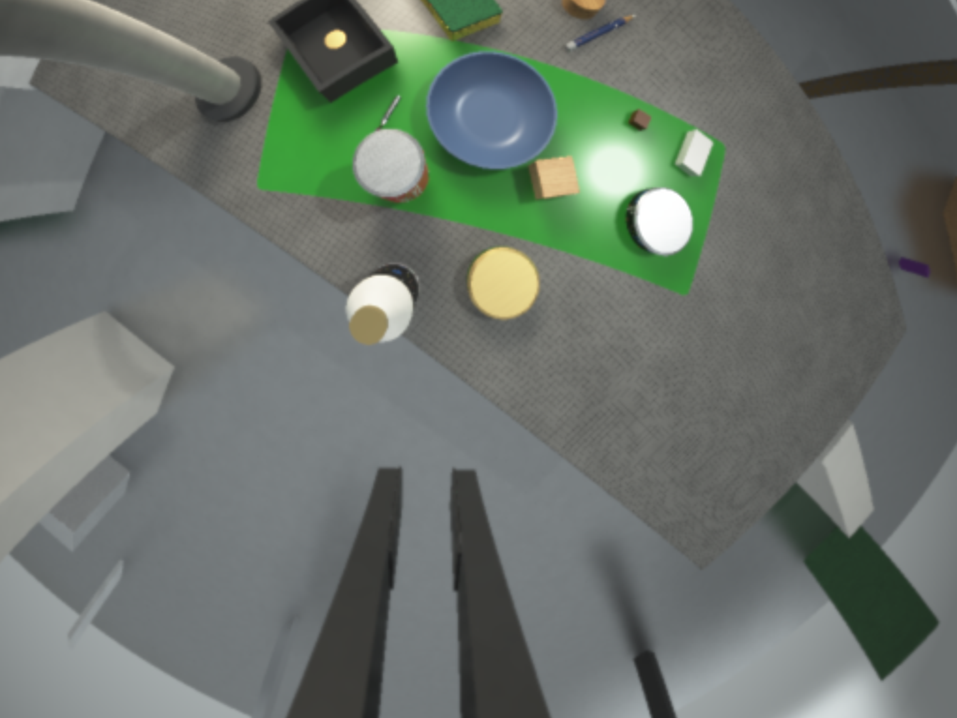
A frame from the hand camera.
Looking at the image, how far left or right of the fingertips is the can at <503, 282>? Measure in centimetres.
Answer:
right by 8.3cm
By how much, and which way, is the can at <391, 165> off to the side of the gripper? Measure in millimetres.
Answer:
left by 36mm
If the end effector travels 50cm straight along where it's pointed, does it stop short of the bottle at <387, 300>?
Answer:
nope
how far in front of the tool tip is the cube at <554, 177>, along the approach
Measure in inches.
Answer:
13.9in
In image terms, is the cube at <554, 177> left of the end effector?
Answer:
nope
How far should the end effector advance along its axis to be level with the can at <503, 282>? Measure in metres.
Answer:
0.364m
